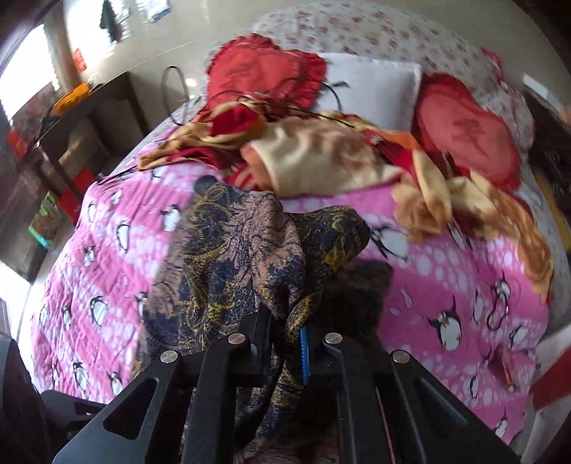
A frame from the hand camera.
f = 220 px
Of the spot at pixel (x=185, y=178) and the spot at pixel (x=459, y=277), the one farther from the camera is the spot at pixel (x=185, y=178).
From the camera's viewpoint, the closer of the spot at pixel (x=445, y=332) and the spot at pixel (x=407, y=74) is the spot at pixel (x=445, y=332).
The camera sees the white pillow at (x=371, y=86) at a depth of 44.7 centimetres.
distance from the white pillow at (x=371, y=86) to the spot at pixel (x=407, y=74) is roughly 13.6 centimetres
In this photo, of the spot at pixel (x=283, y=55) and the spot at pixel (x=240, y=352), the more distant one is the spot at pixel (x=283, y=55).
